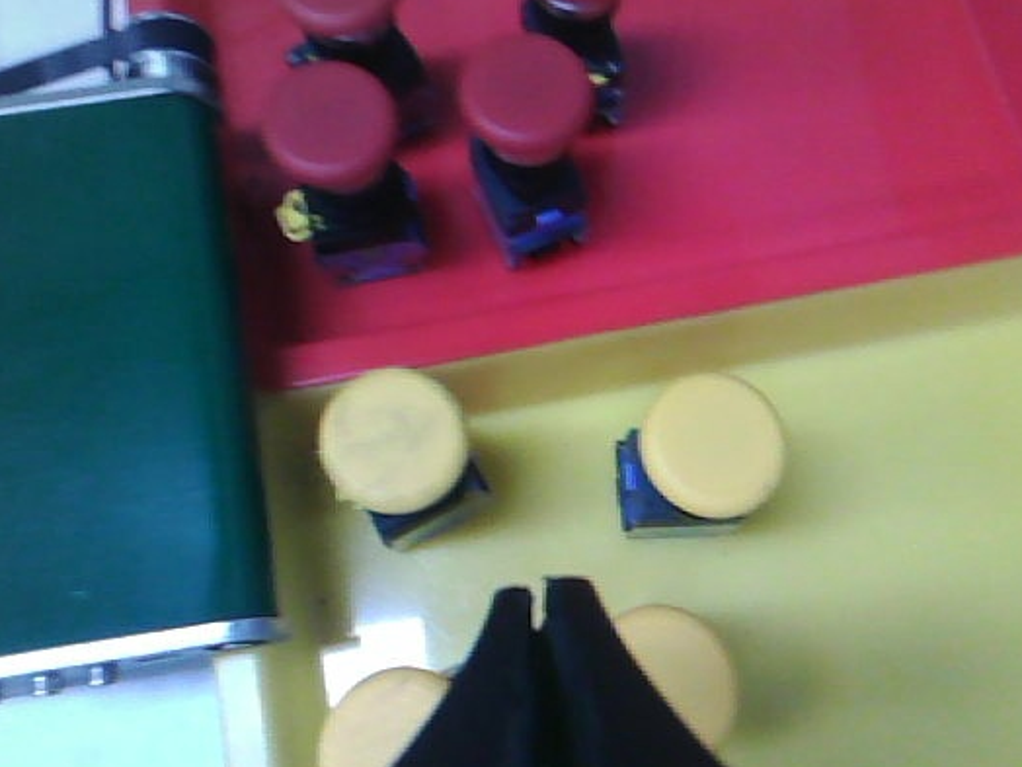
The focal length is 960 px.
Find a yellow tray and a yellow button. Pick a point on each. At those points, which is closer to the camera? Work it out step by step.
Yellow tray: pixel (939, 609), depth: about 31.1 cm
Yellow button: pixel (712, 440), depth: about 24.9 cm
Comparison: 24.9 < 31.1
Closer to the camera: yellow button
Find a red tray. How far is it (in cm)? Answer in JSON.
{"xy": [851, 116], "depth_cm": 36.5}
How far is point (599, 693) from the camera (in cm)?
8.6
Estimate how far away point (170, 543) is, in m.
0.242
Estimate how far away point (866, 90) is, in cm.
36.8
